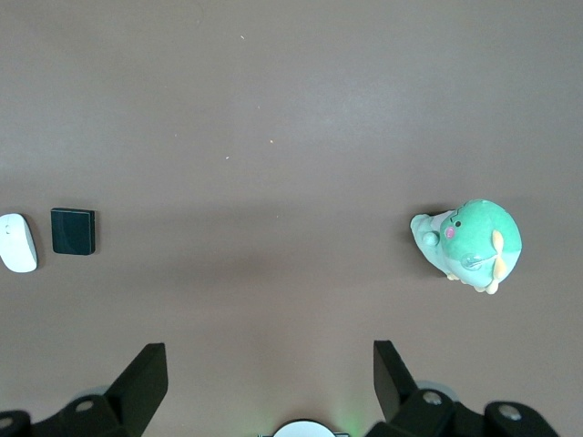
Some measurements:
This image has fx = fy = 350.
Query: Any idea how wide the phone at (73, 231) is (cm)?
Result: 7.9 centimetres
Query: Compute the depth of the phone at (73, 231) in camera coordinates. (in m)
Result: 0.637 metres
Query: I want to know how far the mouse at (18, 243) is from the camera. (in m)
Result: 0.644 metres
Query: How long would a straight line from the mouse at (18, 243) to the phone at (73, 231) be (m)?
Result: 0.108 metres
